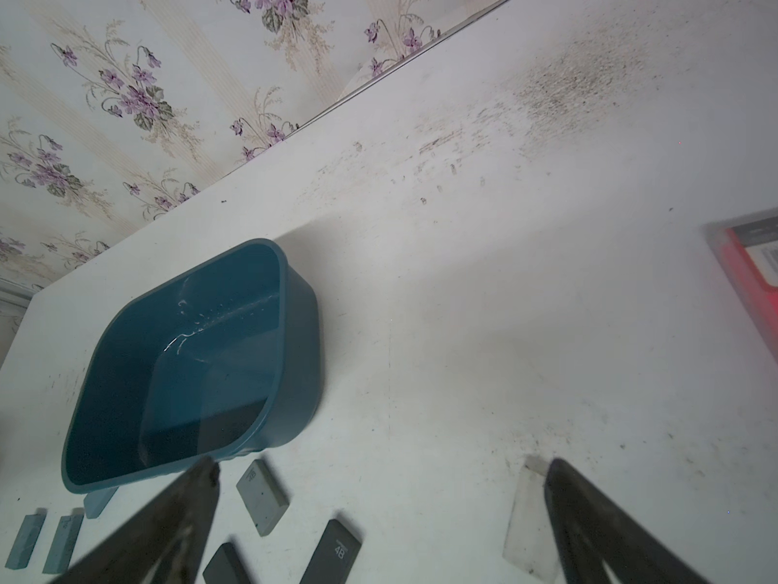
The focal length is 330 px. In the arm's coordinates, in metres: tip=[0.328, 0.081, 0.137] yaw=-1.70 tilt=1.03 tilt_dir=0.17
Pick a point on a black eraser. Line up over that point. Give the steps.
Black eraser: at (338, 548)
Spot straight below the gripper: (473, 480)
Error right in the picture ≈ -0.090 m
Error up in the picture ≈ -0.037 m
Picture right, in the arm's axes = (cos(yaw), sin(yaw)) = (cos(-1.70), sin(-1.70)) = (-0.129, -0.992)
Picture up, in the arm's axes = (-sin(yaw), cos(yaw)) = (0.992, -0.129)
Move = error right × picture right + error up × picture up = -0.090 × (-0.129, -0.992) + (-0.037) × (0.992, -0.129) = (-0.025, 0.094) m
New position = tip + move = (0.328, 0.081) + (-0.025, 0.094) = (0.303, 0.175) m
Length of the move = √((-0.025)² + 0.094²) = 0.097 m
Lined up already (within 0.02 m)? 0.097 ≥ 0.02, so no
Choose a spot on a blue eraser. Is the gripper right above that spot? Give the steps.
Blue eraser: at (98, 507)
Spot straight below the gripper: (473, 480)
Error right in the picture ≈ -0.375 m
Error up in the picture ≈ -0.027 m
Picture right, in the arm's axes = (cos(yaw), sin(yaw)) = (cos(-1.70), sin(-1.70)) = (-0.129, -0.992)
Picture up, in the arm's axes = (-sin(yaw), cos(yaw)) = (0.992, -0.129)
Move = error right × picture right + error up × picture up = -0.375 × (-0.129, -0.992) + (-0.027) × (0.992, -0.129) = (0.022, 0.375) m
New position = tip + move = (0.328, 0.081) + (0.022, 0.375) = (0.350, 0.456) m
Length of the move = √(0.022² + 0.375²) = 0.376 m
Lined up (within 0.02 m)? 0.376 ≥ 0.02, so no
